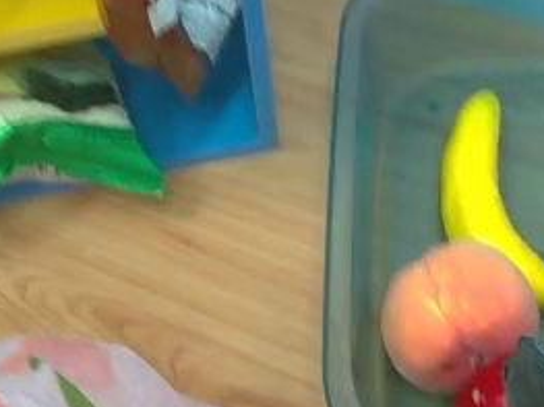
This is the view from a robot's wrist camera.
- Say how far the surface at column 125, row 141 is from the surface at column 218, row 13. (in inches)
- 4.2 inches
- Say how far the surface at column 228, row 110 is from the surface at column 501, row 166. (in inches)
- 7.2 inches
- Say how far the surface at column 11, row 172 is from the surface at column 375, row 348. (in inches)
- 9.1 inches
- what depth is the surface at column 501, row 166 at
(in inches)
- 22.5 inches
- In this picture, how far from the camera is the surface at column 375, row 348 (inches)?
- 18.9 inches
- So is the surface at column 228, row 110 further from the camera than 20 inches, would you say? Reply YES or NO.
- YES
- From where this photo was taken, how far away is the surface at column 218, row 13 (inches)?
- 18.0 inches
